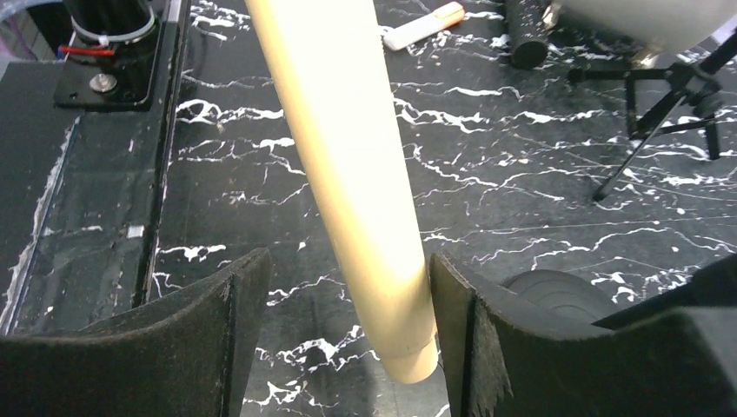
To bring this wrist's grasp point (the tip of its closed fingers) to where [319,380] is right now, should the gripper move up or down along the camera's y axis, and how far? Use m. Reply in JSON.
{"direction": "down", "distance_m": 0.083}

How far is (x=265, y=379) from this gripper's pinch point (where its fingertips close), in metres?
0.12

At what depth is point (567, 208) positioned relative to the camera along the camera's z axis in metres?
0.33

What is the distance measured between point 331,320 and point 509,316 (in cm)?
18.2

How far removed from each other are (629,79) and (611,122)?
0.05 meters

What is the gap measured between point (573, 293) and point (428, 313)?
0.550 feet

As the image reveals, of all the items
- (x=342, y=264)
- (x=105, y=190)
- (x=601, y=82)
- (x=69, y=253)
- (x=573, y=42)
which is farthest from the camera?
(x=573, y=42)

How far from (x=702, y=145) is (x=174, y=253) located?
20.62 inches

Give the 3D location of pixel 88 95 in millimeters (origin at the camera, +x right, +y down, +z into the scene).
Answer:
(-230, -95, 305)

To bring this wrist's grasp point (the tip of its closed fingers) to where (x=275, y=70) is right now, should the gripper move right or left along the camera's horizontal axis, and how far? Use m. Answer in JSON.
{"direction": "left", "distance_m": 0.019}

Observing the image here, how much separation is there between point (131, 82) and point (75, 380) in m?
0.34

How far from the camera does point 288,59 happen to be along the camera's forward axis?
10.2 centimetres

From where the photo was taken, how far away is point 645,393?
0.04 m

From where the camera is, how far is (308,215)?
283 mm

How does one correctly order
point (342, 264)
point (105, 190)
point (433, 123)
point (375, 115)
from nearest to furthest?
point (375, 115)
point (342, 264)
point (105, 190)
point (433, 123)

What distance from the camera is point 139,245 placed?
252 millimetres

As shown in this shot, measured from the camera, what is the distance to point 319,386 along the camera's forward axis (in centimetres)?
22.4

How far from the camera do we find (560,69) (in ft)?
1.43

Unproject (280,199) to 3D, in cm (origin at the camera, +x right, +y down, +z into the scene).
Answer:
(-6.8, -1.0, 28.7)

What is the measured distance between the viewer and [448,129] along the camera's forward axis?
1.163 ft

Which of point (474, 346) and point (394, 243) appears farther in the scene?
point (394, 243)

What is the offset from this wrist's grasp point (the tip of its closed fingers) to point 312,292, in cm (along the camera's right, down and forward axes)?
(-3.0, 3.6, 10.4)

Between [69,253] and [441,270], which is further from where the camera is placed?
[69,253]

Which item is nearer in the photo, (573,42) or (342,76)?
(342,76)

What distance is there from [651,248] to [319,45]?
1.123 feet

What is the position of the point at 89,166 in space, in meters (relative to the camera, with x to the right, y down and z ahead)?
(-0.209, -0.034, 0.278)

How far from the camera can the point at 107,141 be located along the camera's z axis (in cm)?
29.2
